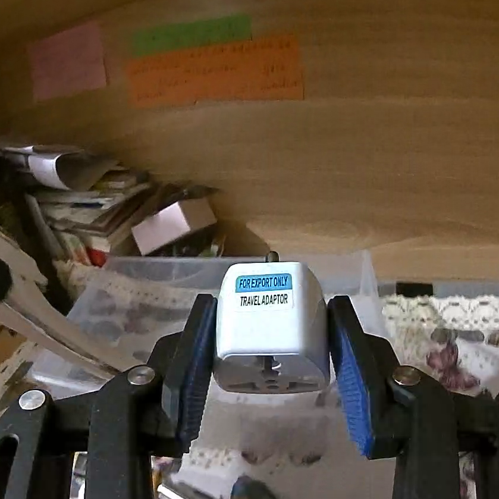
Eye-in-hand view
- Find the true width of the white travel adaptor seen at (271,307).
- I'd put it at 30mm.
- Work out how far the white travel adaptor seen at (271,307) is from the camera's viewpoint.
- Roughly 94mm.
